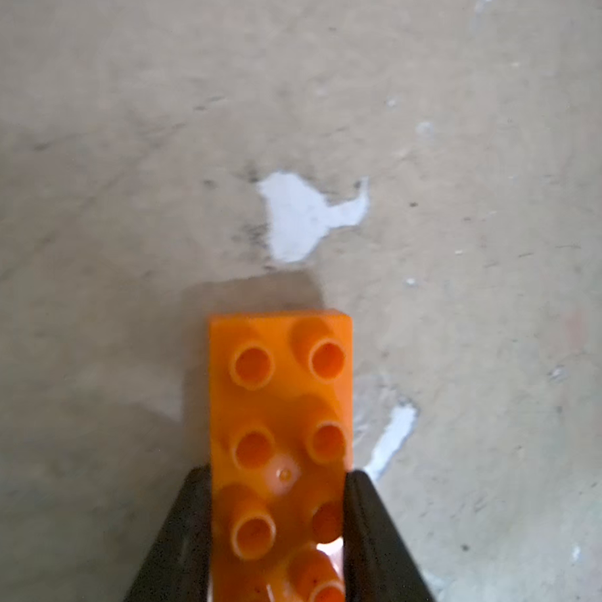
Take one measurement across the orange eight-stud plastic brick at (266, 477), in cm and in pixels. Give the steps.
Physical size ≈ 2.7 cm
Edge pixels: (212, 478), (344, 477)
Apparent size = sqrt((344 - 212)^2 + (478 - 477)^2) = 132 px
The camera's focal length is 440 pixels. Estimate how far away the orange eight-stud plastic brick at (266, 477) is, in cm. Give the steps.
Depth = focal length * physical size / apparent size = 440 * 2.7 / 132 = 9.0 cm
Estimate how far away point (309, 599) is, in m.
0.09
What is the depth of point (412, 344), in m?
0.12
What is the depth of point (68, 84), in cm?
8.8
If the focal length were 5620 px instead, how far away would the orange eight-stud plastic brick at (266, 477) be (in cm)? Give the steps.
Depth = focal length * physical size / apparent size = 5620 * 2.7 / 132 = 115.0 cm
